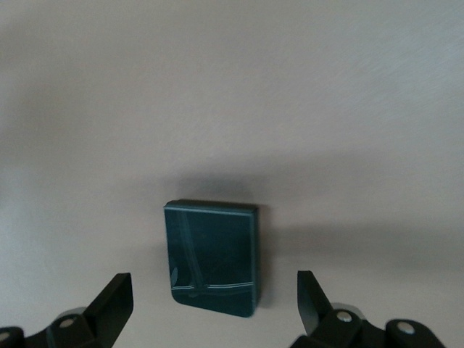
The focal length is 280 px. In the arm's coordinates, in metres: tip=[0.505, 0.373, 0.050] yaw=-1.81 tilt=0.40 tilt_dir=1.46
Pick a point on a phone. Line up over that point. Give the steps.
Phone: pixel (212, 258)
Spot straight below the gripper: (237, 252)
Error right in the image ≈ -0.020 m
Error up in the image ≈ -0.007 m
Image right, in the arm's axes = (cos(yaw), sin(yaw)) = (cos(-1.81), sin(-1.81)) = (-0.237, -0.972)
Image up, in the arm's axes = (-sin(yaw), cos(yaw)) = (0.972, -0.237)
Move = error right × image right + error up × image up = -0.020 × (-0.237, -0.972) + (-0.007) × (0.972, -0.237) = (-0.002, 0.021) m
Goal = tip + move = (0.505, 0.373) + (-0.002, 0.021) = (0.503, 0.394) m
Distance to move = √((-0.002)² + 0.021²) = 0.021 m
Already lined up (within 0.02 m)? 0.021 ≥ 0.02, so no
